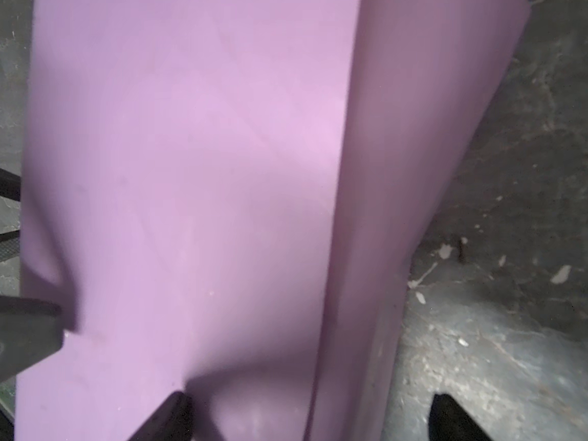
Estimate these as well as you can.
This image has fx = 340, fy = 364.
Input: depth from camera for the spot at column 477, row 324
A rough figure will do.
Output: The camera is 12 centimetres from the spot at column 477, row 324.
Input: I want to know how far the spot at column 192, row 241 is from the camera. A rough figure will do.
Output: Somewhere near 8 centimetres.
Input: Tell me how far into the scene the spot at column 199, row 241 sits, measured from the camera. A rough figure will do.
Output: Approximately 8 centimetres.
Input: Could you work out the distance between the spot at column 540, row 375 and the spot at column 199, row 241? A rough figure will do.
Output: About 12 centimetres, straight-line.
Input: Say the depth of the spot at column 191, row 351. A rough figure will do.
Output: Somewhere near 9 centimetres.
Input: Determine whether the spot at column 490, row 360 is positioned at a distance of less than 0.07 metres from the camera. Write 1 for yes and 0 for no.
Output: 0
